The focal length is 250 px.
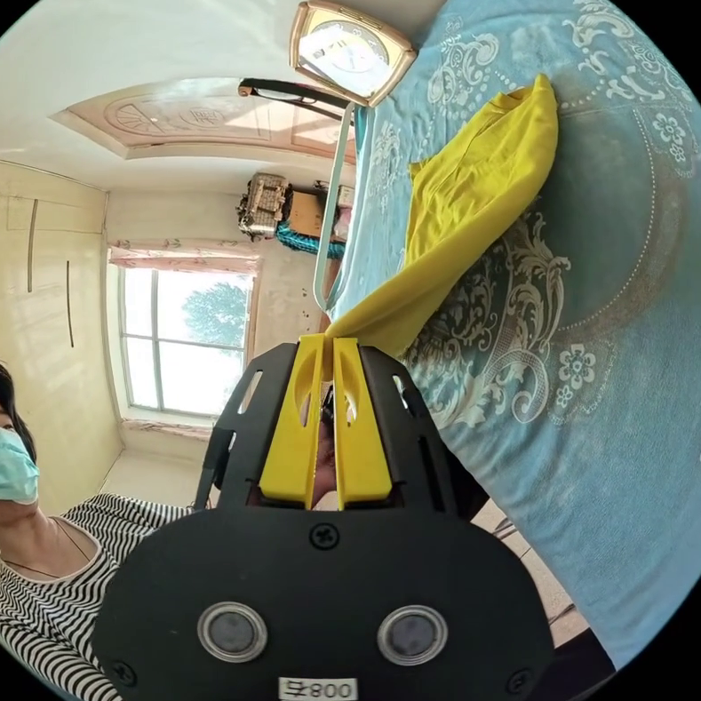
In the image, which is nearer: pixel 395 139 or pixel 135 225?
pixel 395 139

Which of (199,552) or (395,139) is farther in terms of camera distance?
(395,139)

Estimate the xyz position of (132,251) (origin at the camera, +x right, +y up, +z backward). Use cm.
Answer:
(-308.0, 141.0, -251.6)

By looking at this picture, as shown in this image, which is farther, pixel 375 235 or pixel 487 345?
pixel 375 235

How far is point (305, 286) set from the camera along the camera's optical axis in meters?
3.51

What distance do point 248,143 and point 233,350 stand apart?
10.036 ft

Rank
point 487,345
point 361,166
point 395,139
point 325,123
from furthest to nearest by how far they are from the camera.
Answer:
point 325,123, point 361,166, point 395,139, point 487,345

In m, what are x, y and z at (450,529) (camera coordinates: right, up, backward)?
(0.024, -0.042, -0.048)

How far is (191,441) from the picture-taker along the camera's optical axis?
375.6cm

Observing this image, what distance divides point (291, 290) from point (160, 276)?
211.5cm

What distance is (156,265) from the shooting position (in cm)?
270.9

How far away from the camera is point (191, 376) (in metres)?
3.78

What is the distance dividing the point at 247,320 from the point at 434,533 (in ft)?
12.68

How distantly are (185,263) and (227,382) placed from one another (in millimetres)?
2119

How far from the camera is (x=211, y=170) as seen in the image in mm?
1944

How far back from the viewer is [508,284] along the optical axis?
292 millimetres

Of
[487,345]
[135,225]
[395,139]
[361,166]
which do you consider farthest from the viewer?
[135,225]

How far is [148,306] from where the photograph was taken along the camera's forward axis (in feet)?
10.28

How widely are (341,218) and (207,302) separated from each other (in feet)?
7.95

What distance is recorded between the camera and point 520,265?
0.27 metres

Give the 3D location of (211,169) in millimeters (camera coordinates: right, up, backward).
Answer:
(-1413, 1895, -1912)

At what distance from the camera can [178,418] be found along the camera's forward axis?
3.86 metres

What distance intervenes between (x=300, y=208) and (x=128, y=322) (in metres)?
3.44
